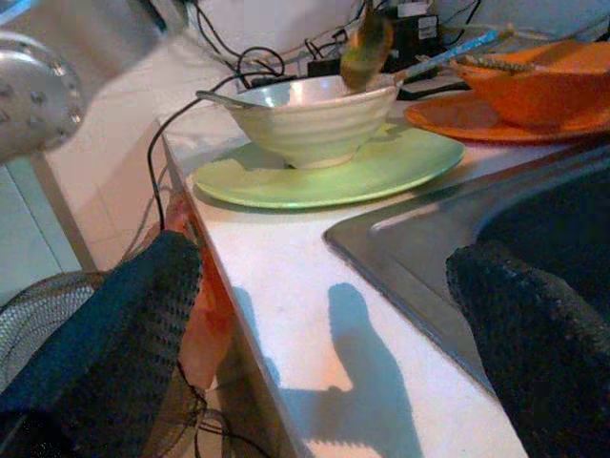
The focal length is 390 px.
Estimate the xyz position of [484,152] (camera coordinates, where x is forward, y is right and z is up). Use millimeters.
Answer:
(341, 161, 65)

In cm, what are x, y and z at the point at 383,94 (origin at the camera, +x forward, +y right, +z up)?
(29.1, 6.0, 9.9)

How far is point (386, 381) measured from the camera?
0.465 feet

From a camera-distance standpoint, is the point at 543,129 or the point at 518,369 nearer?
the point at 518,369

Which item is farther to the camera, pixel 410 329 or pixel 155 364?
pixel 410 329

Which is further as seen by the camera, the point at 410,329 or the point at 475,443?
the point at 410,329

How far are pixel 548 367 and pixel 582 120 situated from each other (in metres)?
0.369

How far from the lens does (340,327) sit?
0.562ft

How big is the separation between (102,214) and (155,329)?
841mm

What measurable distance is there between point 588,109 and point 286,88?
0.276m

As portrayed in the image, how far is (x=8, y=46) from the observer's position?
15.0 centimetres

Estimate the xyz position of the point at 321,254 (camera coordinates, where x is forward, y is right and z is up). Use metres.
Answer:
(0.230, 0.010, -0.018)

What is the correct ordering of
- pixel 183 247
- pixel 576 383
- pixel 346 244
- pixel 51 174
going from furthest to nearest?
1. pixel 51 174
2. pixel 346 244
3. pixel 183 247
4. pixel 576 383

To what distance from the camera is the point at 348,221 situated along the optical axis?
10.06 inches

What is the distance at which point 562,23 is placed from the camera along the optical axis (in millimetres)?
508

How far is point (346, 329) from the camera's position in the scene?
17.0 cm

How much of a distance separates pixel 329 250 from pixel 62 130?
0.151 metres

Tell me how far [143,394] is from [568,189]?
31.9cm

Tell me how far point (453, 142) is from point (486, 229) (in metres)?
0.118

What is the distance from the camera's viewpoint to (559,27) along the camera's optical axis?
512mm

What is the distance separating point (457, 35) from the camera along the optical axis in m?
0.670

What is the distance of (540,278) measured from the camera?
72 millimetres

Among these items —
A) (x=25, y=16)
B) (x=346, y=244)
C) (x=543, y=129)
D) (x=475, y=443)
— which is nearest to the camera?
(x=475, y=443)
